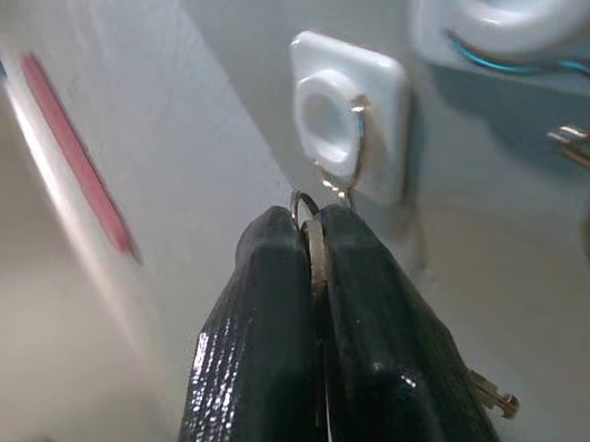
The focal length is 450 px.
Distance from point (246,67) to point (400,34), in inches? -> approx 2.9 inches
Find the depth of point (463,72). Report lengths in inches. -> Close to 3.4 inches.
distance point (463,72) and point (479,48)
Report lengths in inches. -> approx 0.5 inches
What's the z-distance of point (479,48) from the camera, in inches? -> The camera is 2.8 inches from point (479,48).
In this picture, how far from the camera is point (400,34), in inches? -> Roughly 3.6 inches from the viewpoint.
